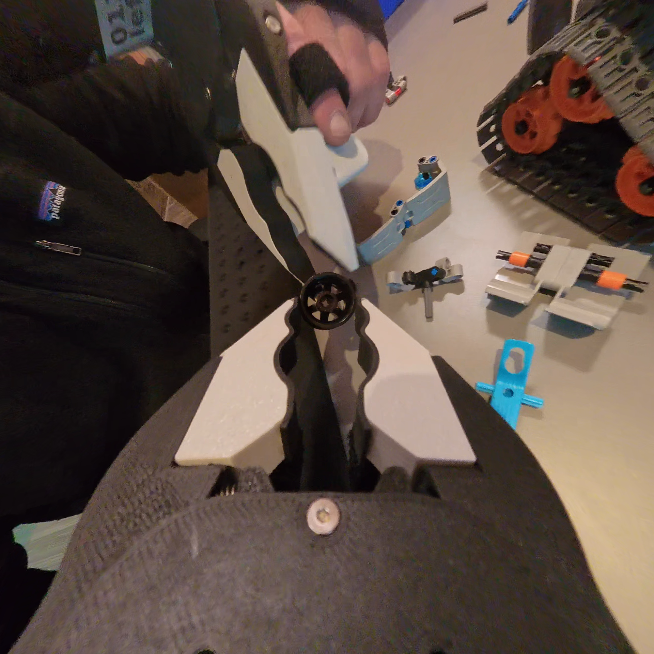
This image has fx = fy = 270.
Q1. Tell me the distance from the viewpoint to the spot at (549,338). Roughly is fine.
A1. approximately 6 inches

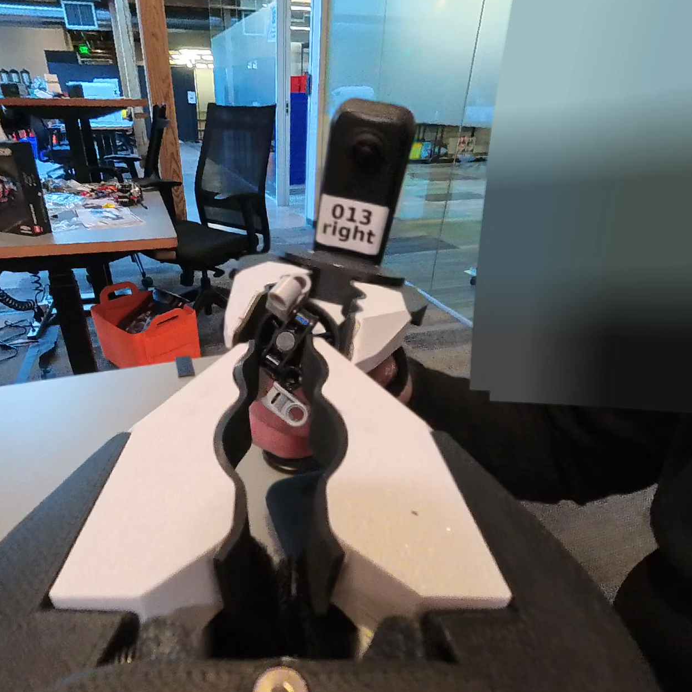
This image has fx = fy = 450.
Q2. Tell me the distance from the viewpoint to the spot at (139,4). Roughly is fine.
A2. approximately 122 inches

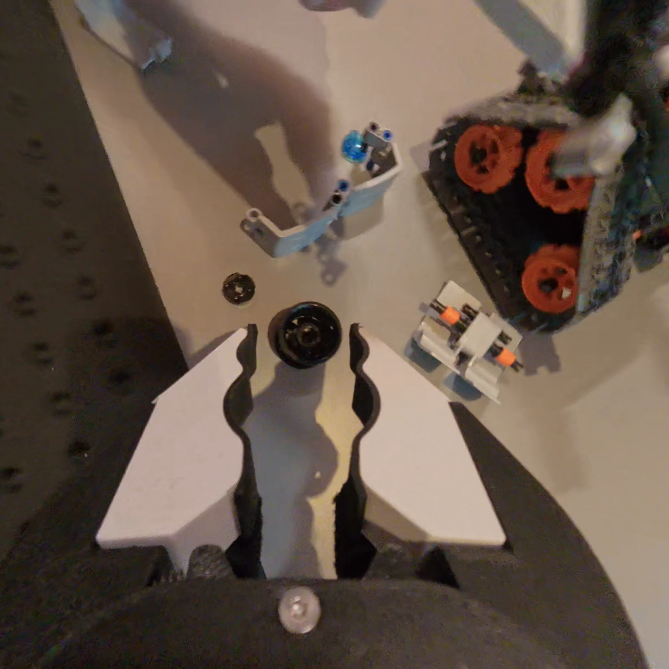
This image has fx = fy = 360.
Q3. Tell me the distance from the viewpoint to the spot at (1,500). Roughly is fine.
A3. approximately 5 inches

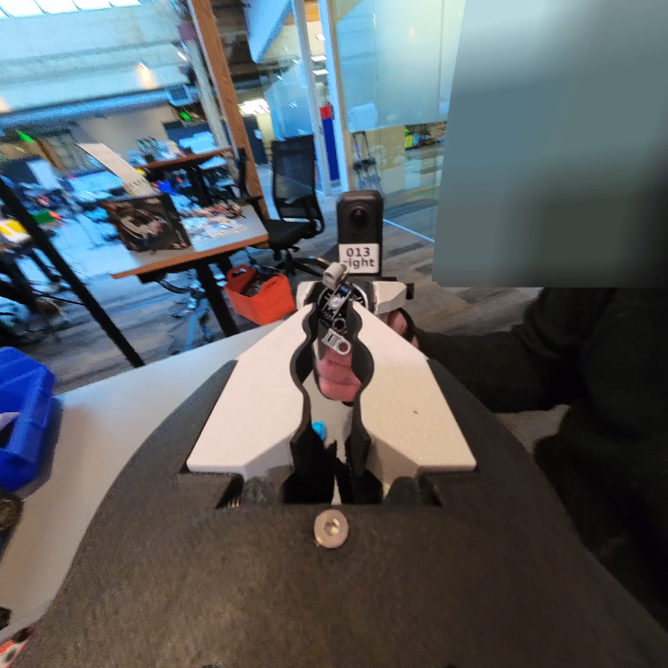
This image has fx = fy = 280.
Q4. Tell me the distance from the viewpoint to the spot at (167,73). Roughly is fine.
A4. approximately 196 inches

